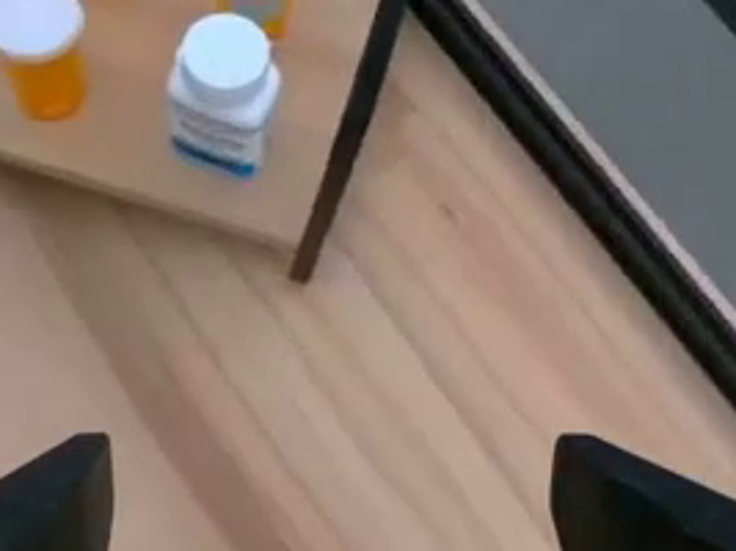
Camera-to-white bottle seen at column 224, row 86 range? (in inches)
around 15.4 inches
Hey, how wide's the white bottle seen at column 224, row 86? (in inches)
around 1.9 inches
